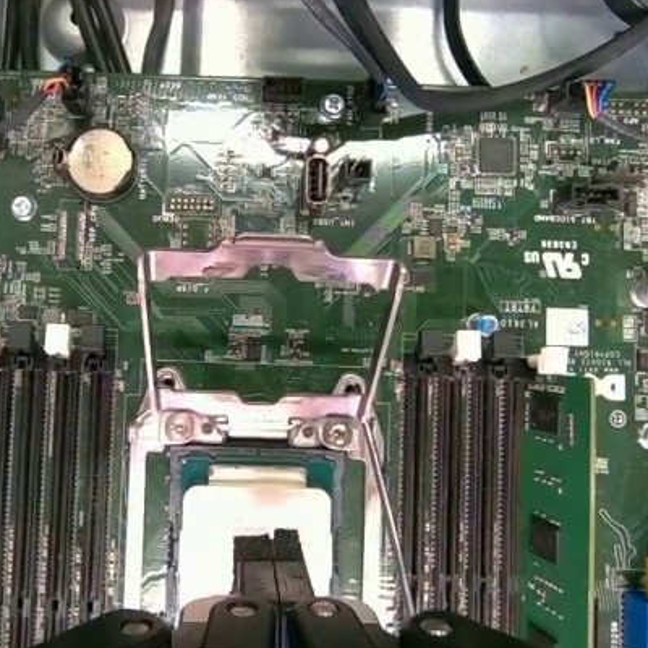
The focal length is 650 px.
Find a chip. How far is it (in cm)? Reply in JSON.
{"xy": [543, 528], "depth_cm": 17.5}
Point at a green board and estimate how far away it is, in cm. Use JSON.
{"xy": [459, 200], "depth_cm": 19.9}
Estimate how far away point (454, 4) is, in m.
0.210
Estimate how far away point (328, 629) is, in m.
0.100
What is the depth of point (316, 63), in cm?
21.6
